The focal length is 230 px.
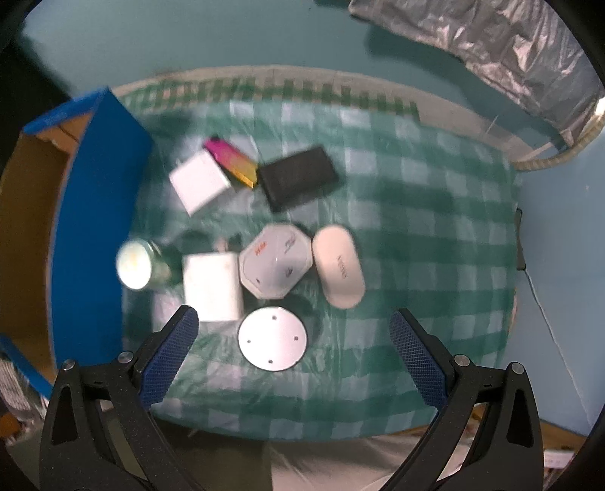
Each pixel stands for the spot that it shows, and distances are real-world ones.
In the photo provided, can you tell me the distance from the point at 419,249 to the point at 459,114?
77.7cm

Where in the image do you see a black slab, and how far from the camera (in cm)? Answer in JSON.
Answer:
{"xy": [298, 178], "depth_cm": 18.4}

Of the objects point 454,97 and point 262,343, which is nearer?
point 262,343

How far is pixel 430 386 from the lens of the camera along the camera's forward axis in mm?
64

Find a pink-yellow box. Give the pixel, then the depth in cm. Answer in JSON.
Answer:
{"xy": [230, 161], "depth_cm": 21.6}

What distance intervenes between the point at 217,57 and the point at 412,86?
0.618 meters

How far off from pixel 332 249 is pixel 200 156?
150 mm

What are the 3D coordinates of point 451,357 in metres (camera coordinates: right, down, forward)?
(0.060, 0.043, 0.065)

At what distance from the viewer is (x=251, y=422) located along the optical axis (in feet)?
0.623

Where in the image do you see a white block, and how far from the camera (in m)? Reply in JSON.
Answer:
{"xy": [211, 285], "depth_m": 0.183}

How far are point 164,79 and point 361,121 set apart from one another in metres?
0.772

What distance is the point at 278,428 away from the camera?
0.190m

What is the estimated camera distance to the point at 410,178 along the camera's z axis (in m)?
0.228

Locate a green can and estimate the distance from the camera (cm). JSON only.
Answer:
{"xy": [138, 264], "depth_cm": 15.0}

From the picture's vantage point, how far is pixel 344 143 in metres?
0.231

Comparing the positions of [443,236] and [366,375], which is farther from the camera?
[443,236]

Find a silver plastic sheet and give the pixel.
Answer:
[510,57]

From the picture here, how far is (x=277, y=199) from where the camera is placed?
182mm

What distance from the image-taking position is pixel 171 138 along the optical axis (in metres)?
0.228

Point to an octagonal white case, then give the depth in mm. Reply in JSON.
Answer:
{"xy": [276, 259], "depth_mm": 195}

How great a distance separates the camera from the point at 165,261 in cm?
16.9

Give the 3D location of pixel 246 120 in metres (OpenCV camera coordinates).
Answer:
(-0.052, -0.139, 0.231)

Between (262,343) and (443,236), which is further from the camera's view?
(443,236)
